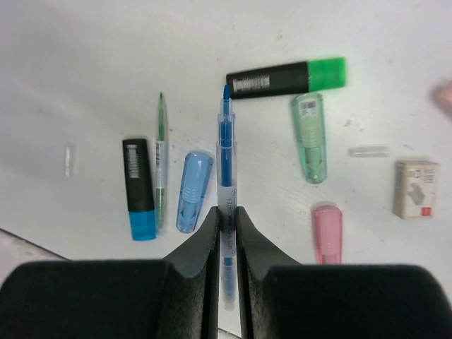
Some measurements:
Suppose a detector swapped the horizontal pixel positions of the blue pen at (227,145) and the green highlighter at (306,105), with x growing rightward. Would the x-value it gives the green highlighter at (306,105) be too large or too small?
too small

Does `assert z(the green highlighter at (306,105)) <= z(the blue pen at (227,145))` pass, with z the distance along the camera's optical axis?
no

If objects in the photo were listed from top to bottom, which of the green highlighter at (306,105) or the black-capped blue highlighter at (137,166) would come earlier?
the green highlighter

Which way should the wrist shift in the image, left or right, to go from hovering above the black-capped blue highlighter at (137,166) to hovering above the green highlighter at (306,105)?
right

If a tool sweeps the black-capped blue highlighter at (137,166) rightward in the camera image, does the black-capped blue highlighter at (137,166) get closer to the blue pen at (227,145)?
yes

